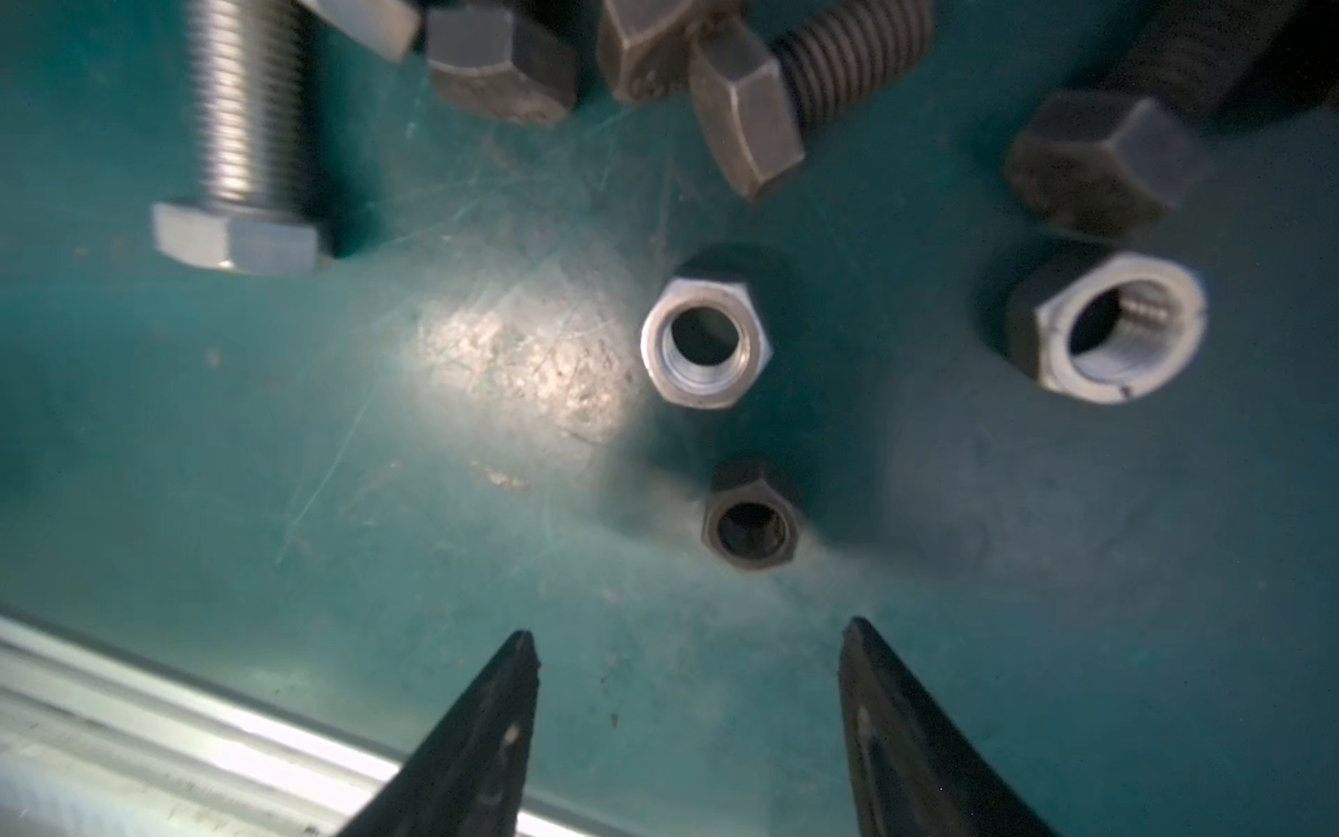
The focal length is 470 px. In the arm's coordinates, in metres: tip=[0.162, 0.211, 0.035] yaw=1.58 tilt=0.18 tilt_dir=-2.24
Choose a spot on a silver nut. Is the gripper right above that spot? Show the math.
Silver nut: at (706, 340)
Spot straight below the gripper: (684, 578)
Error right in the image ≈ 0.004 m
Error up in the image ≈ 0.058 m
Image right, in the arm's axes = (cos(yaw), sin(yaw)) = (cos(1.58), sin(1.58)) = (-0.009, 1.000)
Image up, in the arm's axes = (-sin(yaw), cos(yaw)) = (-1.000, -0.009)
Move = error right · image right + error up · image up = 0.004 · (-0.009, 1.000) + 0.058 · (-1.000, -0.009) = (-0.058, 0.003) m
Goal = tip + move = (0.162, 0.211) + (-0.058, 0.003) = (0.104, 0.214) m
Length of the move = √((-0.058)² + 0.003²) = 0.058 m
Lined up (within 0.02 m)? 0.058 ≥ 0.02, so no
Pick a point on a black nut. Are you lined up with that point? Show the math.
Black nut: at (751, 524)
Spot straight below the gripper: (684, 578)
Error right in the image ≈ 0.015 m
Error up in the image ≈ 0.020 m
Image right, in the arm's axes = (cos(yaw), sin(yaw)) = (cos(1.58), sin(1.58)) = (-0.009, 1.000)
Image up, in the arm's axes = (-sin(yaw), cos(yaw)) = (-1.000, -0.009)
Move = error right · image right + error up · image up = 0.015 · (-0.009, 1.000) + 0.020 · (-1.000, -0.009) = (-0.020, 0.015) m
Goal = tip + move = (0.162, 0.211) + (-0.020, 0.015) = (0.142, 0.226) m
Length of the move = √((-0.020)² + 0.015²) = 0.025 m
Lined up (within 0.02 m)? 0.025 ≥ 0.02, so no
